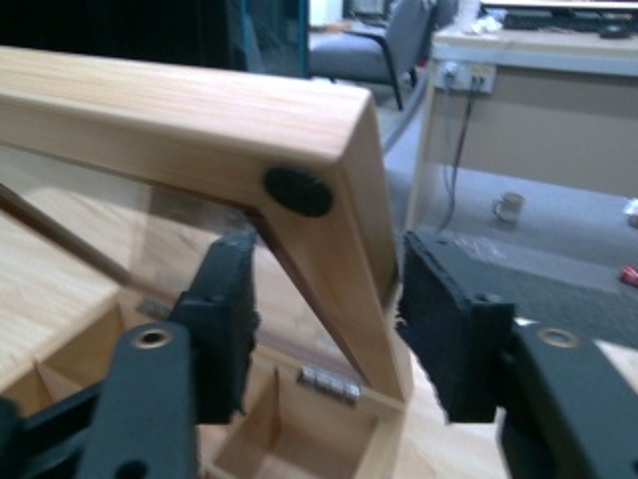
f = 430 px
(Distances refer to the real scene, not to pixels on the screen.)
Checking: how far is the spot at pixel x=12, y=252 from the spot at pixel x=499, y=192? approximately 205.5 cm
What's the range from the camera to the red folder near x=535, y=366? no red folder in this image
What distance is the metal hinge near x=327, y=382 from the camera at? approximately 25.3 cm
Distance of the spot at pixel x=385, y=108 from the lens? approximately 341.3 cm
